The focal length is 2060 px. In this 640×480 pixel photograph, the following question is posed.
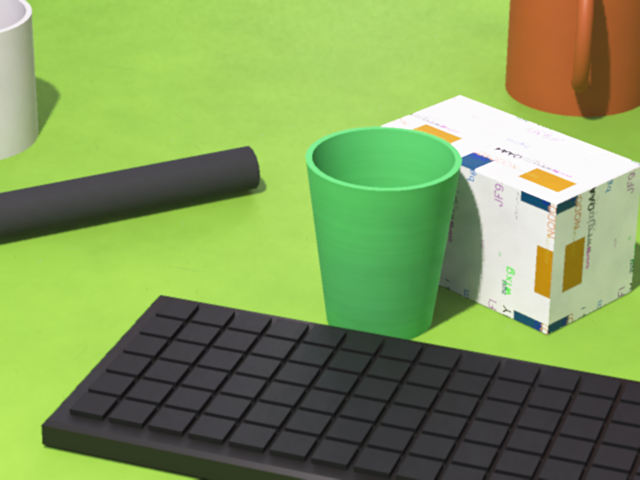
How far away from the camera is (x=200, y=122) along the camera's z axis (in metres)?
1.246

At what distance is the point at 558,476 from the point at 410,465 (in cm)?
6.3

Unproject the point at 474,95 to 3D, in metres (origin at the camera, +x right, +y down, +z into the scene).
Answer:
(0.097, -0.091, 1.289)

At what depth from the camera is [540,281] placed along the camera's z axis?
100.5 cm

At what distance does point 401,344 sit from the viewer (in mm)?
969

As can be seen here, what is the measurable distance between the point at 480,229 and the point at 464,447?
16.6cm

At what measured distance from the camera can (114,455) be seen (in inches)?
35.58

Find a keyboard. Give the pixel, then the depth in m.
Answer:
(338, 405), 0.919 m

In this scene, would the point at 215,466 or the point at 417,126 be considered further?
the point at 417,126

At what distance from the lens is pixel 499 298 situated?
1.029 metres

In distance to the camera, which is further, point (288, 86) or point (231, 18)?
point (231, 18)

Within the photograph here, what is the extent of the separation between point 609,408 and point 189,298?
23.6 cm

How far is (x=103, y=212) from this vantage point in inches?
43.74

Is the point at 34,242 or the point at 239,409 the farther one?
the point at 34,242

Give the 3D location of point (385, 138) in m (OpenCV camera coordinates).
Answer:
(0.032, -0.050, 1.021)

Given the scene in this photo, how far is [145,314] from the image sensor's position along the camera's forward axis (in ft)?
3.278

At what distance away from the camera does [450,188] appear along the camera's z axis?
975 millimetres

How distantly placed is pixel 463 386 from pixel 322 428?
74mm
